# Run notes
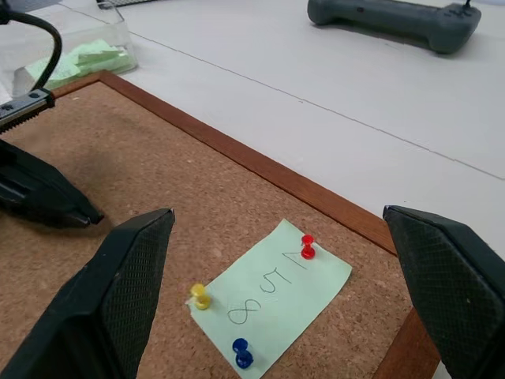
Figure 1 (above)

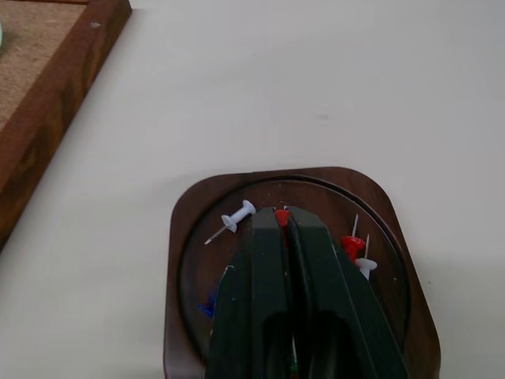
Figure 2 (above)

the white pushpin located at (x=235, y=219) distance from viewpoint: 12.5 cm
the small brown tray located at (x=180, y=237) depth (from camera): 12.0 cm
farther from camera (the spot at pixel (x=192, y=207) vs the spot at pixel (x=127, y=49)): the spot at pixel (x=127, y=49)
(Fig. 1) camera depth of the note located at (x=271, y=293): 15.7 cm
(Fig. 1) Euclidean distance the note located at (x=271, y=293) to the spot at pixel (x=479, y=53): 38.8 cm
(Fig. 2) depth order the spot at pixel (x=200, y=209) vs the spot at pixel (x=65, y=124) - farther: the spot at pixel (x=65, y=124)
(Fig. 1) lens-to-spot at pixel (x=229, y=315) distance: 15.0 cm
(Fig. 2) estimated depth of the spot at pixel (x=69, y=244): 12.8 cm
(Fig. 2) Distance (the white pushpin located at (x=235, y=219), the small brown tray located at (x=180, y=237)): 2.3 cm
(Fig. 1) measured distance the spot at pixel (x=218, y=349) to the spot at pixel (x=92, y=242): 10.0 cm
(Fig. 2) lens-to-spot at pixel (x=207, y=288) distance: 11.3 cm
